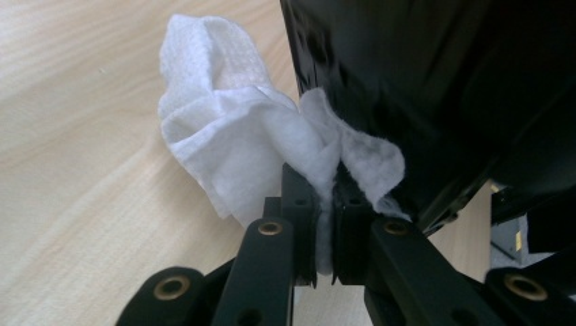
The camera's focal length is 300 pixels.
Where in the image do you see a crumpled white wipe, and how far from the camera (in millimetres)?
(x=224, y=136), 98 millimetres
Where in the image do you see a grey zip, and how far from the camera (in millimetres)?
The camera can't see the grey zip from here.
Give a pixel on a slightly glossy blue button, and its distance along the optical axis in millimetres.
This photo doesn't show any slightly glossy blue button.
